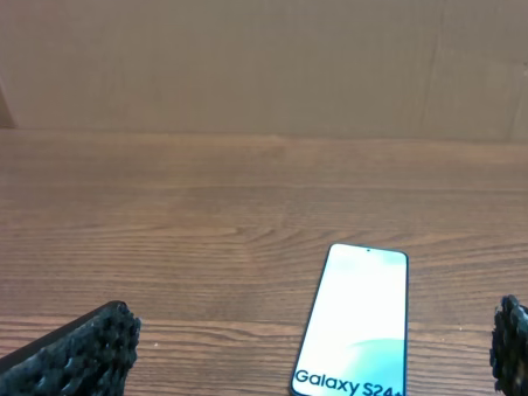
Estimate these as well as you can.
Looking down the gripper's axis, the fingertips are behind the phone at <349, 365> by 10.8 cm.
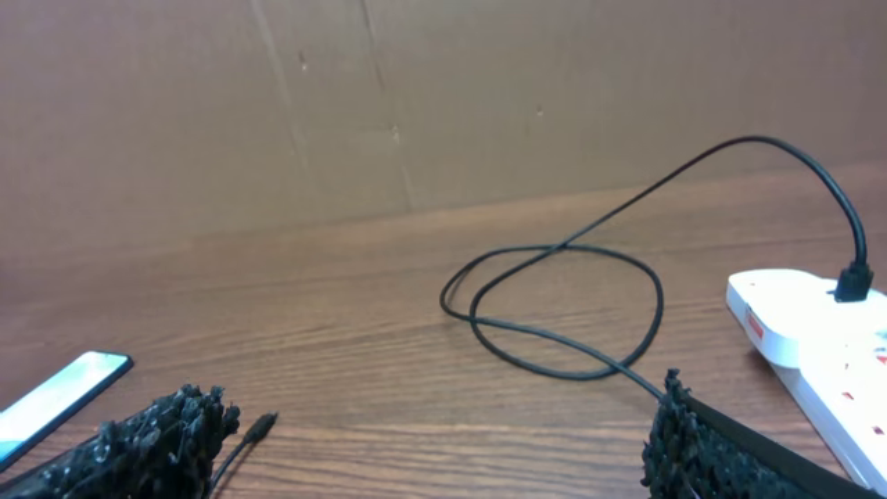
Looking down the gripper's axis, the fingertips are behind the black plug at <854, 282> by 16.5 cm.
